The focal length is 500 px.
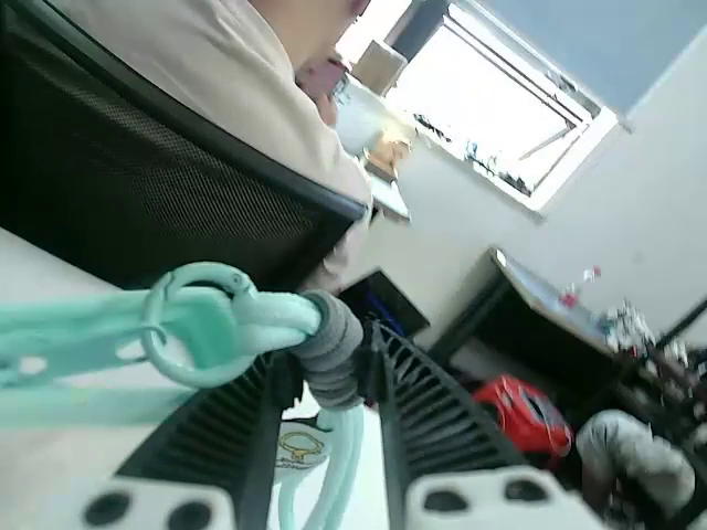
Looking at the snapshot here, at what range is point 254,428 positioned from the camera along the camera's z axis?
9.2 centimetres

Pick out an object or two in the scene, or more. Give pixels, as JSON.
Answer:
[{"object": "teal ring", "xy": [156, 299]}]

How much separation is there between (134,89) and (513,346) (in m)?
2.169

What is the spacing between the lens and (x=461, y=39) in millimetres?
2057

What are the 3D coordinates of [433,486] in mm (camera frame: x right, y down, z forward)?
(10, 33, 75)

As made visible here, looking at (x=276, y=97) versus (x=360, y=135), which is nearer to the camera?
(x=276, y=97)

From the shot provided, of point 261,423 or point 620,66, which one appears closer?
point 261,423

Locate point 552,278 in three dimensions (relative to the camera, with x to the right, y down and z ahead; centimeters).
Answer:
(92.5, 6.6, 244.4)

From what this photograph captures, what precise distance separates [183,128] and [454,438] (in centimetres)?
40.2

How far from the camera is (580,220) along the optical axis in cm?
233.0

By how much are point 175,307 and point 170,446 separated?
39mm

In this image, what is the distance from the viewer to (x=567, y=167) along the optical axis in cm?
223.8

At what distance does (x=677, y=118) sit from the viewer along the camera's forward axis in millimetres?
2125

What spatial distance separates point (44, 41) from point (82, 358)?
0.368 meters

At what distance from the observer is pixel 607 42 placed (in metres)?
2.006

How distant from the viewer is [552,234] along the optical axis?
236.2 centimetres

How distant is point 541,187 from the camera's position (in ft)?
7.487

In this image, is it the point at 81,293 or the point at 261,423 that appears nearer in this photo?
the point at 261,423
